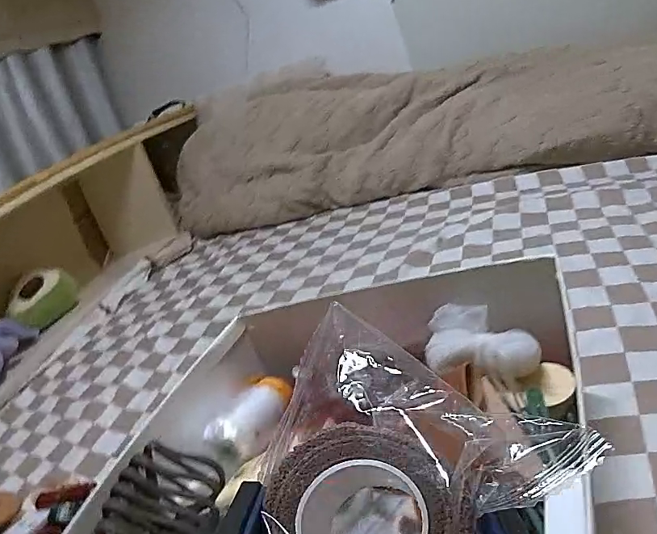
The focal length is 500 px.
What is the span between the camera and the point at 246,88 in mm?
1171

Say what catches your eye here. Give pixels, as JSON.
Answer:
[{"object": "white box", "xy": [574, 377]}, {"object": "clear plastic bag", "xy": [409, 394]}]

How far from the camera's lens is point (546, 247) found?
56.6 cm

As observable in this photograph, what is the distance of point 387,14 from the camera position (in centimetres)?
110.9

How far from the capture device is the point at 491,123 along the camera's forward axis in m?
0.875

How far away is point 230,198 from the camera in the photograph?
106.1cm

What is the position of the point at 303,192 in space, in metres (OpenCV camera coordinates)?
(-0.052, -0.151, 1.002)

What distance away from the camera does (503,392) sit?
279 mm

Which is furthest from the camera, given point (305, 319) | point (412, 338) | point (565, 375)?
point (305, 319)

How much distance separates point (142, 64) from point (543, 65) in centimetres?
111.7

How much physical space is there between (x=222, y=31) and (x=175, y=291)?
2.606 ft

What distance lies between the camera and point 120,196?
1.167m

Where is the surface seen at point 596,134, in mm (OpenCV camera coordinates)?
(452, -251, 758)

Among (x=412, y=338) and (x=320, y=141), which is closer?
(x=412, y=338)

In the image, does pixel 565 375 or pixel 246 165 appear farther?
pixel 246 165

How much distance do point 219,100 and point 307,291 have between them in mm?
751

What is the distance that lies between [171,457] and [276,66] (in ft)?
3.887

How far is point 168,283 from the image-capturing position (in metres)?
0.924
